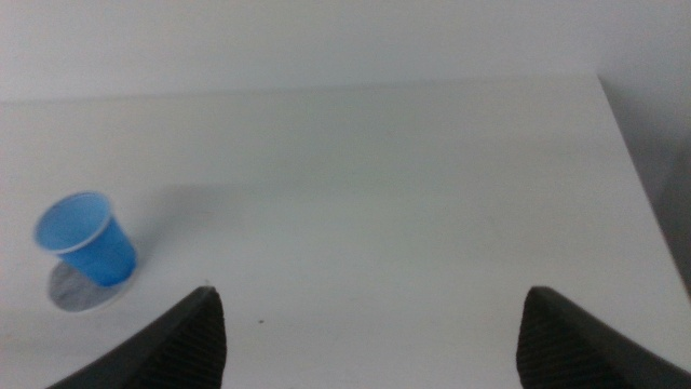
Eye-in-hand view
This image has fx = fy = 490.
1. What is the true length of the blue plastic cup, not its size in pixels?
about 0.091 metres
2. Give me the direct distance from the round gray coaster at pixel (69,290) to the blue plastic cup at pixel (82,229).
about 0.074 metres
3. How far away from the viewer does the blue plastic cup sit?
about 0.460 metres
